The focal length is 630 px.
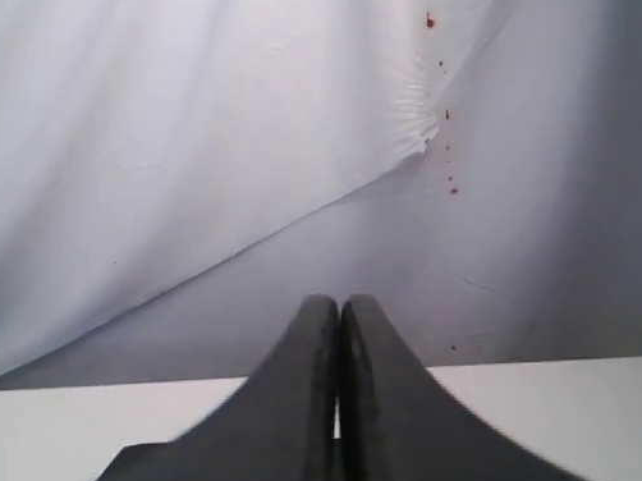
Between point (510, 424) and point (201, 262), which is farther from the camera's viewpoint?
point (201, 262)

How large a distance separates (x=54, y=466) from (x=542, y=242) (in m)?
0.701

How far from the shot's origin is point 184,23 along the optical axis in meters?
0.869

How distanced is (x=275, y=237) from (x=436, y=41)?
371 mm

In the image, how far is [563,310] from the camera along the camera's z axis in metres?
0.971

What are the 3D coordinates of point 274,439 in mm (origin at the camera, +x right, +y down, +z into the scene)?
(-5, 21, 69)

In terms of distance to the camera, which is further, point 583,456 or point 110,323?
point 110,323

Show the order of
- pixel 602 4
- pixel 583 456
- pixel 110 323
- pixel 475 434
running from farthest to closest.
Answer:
pixel 110 323 > pixel 602 4 > pixel 583 456 > pixel 475 434

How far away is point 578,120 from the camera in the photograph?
0.893 m

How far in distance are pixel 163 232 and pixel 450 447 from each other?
36.50 inches

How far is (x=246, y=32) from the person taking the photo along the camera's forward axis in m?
0.871

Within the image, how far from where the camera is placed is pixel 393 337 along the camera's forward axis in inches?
3.83

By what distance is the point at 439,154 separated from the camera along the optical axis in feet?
3.009

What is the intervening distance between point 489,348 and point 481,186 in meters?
0.258

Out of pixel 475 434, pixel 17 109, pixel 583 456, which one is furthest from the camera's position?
pixel 17 109

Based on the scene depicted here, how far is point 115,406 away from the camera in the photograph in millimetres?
696

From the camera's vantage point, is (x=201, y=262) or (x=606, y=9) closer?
(x=606, y=9)

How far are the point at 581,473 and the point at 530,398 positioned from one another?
0.378 feet

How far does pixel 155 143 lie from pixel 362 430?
894 mm

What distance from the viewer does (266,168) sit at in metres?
0.925

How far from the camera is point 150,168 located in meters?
0.930

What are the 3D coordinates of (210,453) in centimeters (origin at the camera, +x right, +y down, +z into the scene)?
(-1.1, 2.1, 6.6)

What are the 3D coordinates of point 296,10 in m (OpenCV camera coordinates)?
(-0.035, -0.319, 0.860)
